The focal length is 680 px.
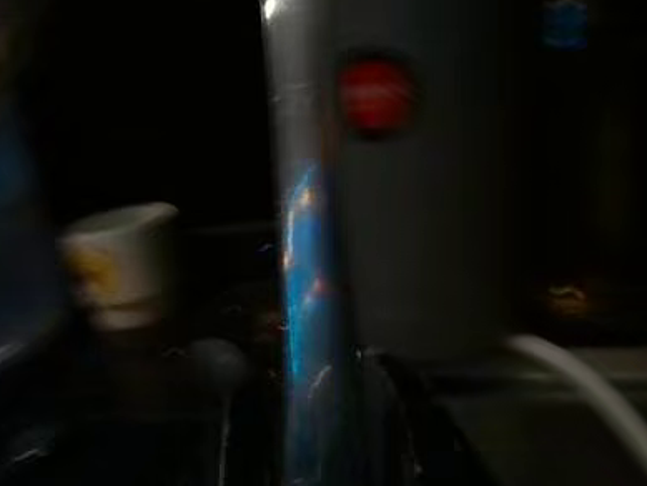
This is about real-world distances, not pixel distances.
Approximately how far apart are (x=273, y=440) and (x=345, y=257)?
0.033 metres

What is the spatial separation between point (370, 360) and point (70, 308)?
48.9 cm

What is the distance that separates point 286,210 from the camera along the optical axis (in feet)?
0.348

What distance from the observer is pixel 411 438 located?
0.259ft

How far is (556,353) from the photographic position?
40.5cm

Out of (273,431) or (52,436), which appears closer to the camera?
(273,431)

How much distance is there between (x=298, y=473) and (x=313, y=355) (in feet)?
0.056

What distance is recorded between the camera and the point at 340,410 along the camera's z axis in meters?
0.087

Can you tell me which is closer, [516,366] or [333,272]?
[333,272]

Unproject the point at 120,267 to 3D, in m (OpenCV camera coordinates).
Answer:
(-0.155, 0.018, 0.496)

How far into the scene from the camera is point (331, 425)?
8.5 centimetres

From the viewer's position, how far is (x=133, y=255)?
500 mm

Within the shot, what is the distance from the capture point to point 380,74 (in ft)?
1.139

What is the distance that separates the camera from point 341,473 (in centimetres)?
8.1

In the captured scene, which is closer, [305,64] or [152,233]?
[305,64]

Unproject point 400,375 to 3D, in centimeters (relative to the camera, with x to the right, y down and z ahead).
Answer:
(1.0, 1.8, 9.3)

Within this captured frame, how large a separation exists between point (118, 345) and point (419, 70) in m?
0.311

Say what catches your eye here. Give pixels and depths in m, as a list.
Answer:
- canister (401, 127): 0.354 m
